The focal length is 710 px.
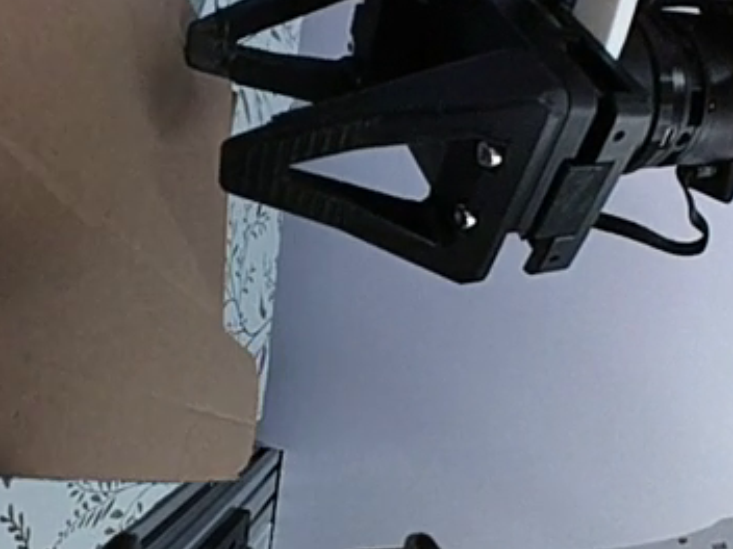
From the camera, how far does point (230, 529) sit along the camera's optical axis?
1.534 ft

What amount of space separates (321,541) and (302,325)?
8.24 inches

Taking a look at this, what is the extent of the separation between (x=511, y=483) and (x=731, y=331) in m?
0.237

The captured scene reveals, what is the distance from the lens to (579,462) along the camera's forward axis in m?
0.604

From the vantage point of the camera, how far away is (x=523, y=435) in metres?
0.608

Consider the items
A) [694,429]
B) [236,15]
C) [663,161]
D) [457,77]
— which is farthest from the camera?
[694,429]

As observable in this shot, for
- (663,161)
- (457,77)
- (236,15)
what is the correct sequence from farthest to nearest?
(663,161), (236,15), (457,77)

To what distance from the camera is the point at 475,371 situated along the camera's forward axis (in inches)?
23.96

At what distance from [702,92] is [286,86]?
137 mm

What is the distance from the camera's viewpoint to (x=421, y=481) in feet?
2.040

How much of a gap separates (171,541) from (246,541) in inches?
5.47

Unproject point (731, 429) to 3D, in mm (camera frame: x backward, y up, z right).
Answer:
(-585, -145, 335)

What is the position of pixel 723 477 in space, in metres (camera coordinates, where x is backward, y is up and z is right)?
(-0.589, -0.191, 0.332)

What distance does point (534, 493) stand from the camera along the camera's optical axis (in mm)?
611

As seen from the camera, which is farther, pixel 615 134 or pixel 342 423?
pixel 342 423

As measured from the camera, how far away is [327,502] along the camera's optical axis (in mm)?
634

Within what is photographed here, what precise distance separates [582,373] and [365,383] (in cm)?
19.0

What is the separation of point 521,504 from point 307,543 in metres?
0.201

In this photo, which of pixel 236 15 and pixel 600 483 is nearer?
pixel 236 15

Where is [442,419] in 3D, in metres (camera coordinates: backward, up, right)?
(-0.615, -0.127, 0.068)

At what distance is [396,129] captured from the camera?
0.527 ft

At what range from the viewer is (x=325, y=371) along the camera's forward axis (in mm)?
623

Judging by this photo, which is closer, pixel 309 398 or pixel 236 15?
pixel 236 15
